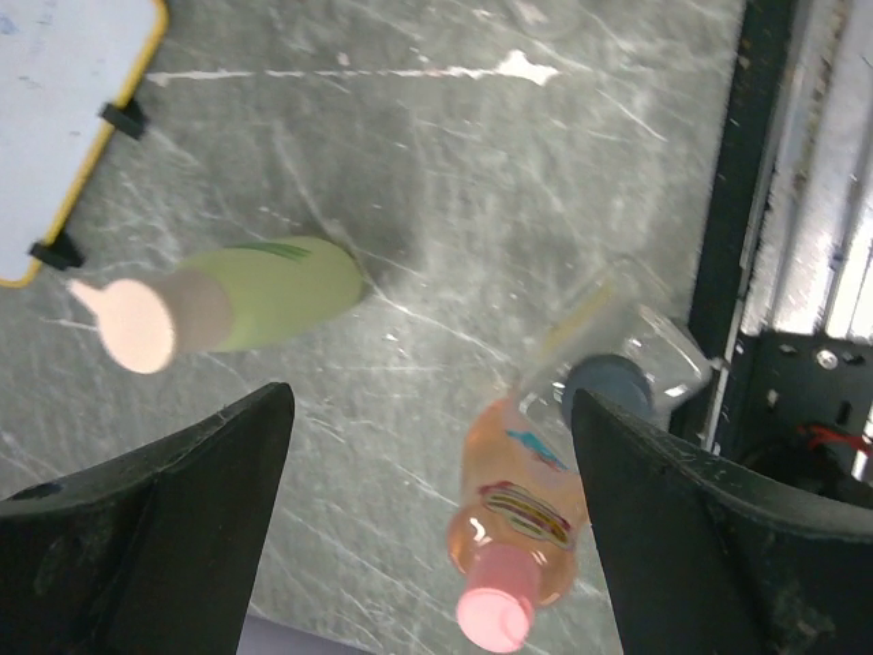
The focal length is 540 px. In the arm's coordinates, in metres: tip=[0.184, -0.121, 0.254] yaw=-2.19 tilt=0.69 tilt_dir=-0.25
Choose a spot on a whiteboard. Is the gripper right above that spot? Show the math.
Whiteboard: pixel (74, 55)
Spot straight below the gripper: (542, 280)
Error right in the image: about -0.342 m
Error up in the image: about 0.161 m
Image right, in the arm's axes = (cos(yaw), sin(yaw)) = (cos(-2.19), sin(-2.19)) = (-0.580, -0.814)
Image up, in the arm's axes = (-sin(yaw), cos(yaw)) = (0.814, -0.580)
Move = error right * image right + error up * image up = -0.342 * (-0.580, -0.814) + 0.161 * (0.814, -0.580) = (0.329, 0.185) m
Target = tip + move = (0.184, -0.121) + (0.329, 0.185) = (0.513, 0.064) m
Length of the move = sqrt(0.329^2 + 0.185^2) = 0.377 m
Lined up (within 0.02 m)? 0.377 >= 0.02, so no
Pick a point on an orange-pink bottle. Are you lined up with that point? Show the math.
Orange-pink bottle: pixel (513, 528)
Spot straight below the gripper: (542, 280)
Error right in the image: about 0.011 m (as if seen from straight overhead; perspective puts the point's pixel left of the landing spot)
Error up in the image: about -0.087 m
Image right, in the arm's axes = (cos(yaw), sin(yaw)) = (cos(-2.19), sin(-2.19)) = (-0.580, -0.814)
Image up, in the arm's axes = (-sin(yaw), cos(yaw)) = (0.814, -0.580)
Move = error right * image right + error up * image up = 0.011 * (-0.580, -0.814) + (-0.087) * (0.814, -0.580) = (-0.077, 0.042) m
Target = tip + move = (0.184, -0.121) + (-0.077, 0.042) = (0.107, -0.079) m
Length of the move = sqrt((-0.077)^2 + 0.042^2) = 0.088 m
Lined up (within 0.02 m)? 0.088 >= 0.02, so no
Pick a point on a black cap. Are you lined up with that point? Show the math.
Black cap: pixel (610, 375)
Spot straight below the gripper: (542, 280)
Error right in the image: about 0.046 m
Error up in the image: about -0.011 m
Image right, in the arm's axes = (cos(yaw), sin(yaw)) = (cos(-2.19), sin(-2.19)) = (-0.580, -0.814)
Image up, in the arm's axes = (-sin(yaw), cos(yaw)) = (0.814, -0.580)
Move = error right * image right + error up * image up = 0.046 * (-0.580, -0.814) + (-0.011) * (0.814, -0.580) = (-0.036, -0.031) m
Target = tip + move = (0.184, -0.121) + (-0.036, -0.031) = (0.148, -0.152) m
Length of the move = sqrt((-0.036)^2 + (-0.031)^2) = 0.048 m
Lined up (within 0.02 m)? 0.048 >= 0.02, so no
